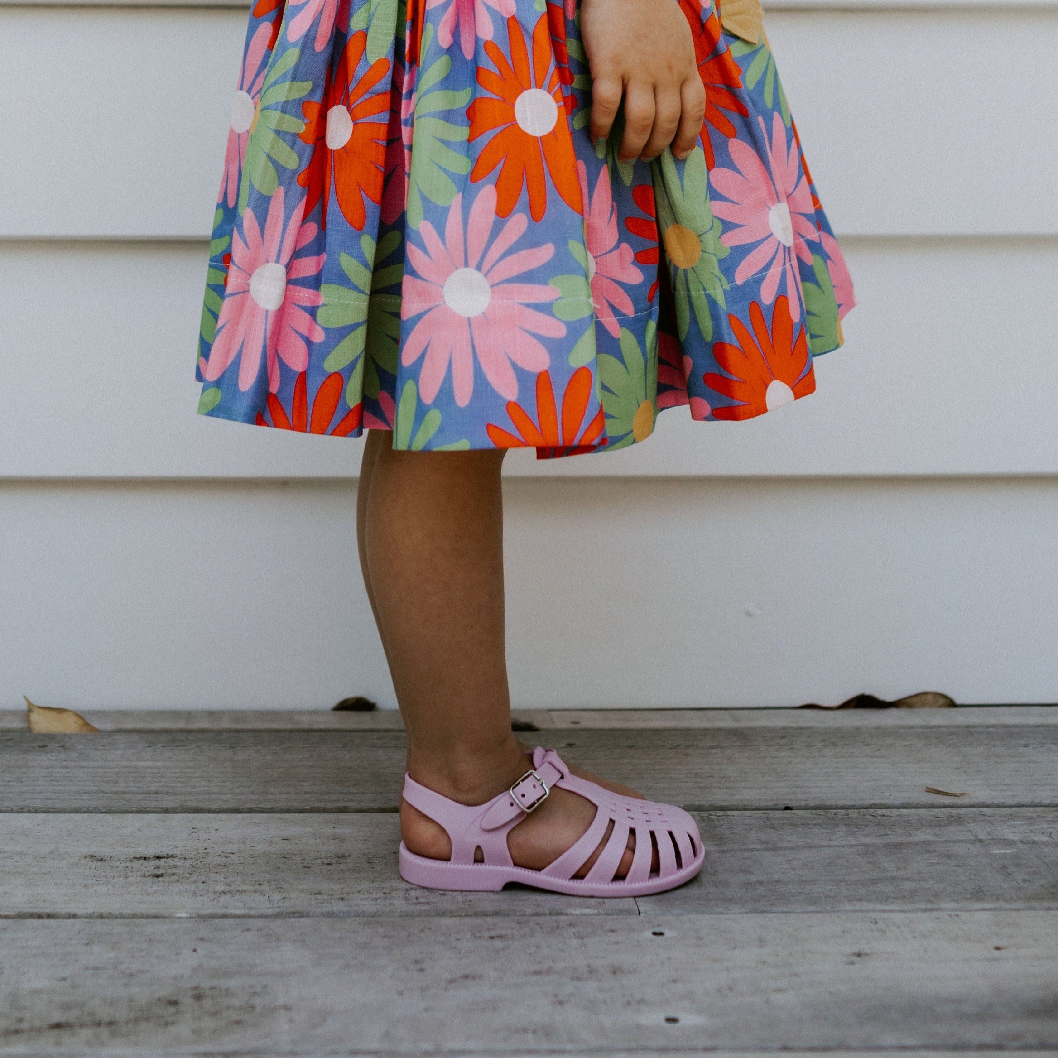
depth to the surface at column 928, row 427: 1.187 m
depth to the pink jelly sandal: 0.891 m
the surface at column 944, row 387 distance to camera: 1.186 m
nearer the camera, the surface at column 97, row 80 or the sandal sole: the sandal sole
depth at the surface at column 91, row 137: 1.121 m
